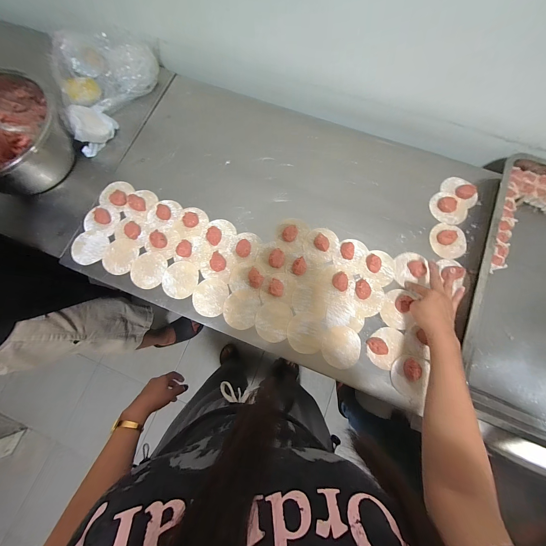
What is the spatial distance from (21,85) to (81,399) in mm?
1285

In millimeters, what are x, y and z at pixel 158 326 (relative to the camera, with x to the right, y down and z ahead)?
(-590, 273, 1218)

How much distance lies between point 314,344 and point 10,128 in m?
0.92

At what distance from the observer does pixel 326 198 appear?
0.59 m

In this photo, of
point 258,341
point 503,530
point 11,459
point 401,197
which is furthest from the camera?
point 11,459

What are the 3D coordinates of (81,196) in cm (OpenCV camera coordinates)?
(-49.1, -19.6, 60.7)

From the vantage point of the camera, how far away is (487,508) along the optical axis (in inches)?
10.40

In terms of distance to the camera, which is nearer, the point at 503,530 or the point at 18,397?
the point at 503,530

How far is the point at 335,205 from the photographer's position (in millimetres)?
585

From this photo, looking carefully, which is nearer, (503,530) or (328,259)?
(503,530)

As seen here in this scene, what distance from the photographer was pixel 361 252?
0.55m

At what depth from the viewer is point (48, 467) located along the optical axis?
110.1 centimetres

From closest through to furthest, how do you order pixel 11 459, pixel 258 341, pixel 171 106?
pixel 258 341 → pixel 171 106 → pixel 11 459

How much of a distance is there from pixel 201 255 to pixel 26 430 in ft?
4.76

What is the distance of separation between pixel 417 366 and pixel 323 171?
486mm

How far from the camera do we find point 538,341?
0.50m

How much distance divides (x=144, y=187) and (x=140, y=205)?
60 mm

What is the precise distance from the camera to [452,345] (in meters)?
0.38

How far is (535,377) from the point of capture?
1.583 feet

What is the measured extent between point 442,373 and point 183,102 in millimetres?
843

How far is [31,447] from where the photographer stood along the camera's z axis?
116.5 cm

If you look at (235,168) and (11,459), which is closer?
(235,168)

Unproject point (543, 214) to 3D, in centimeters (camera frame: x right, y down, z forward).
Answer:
(63.4, -13.7, 56.3)
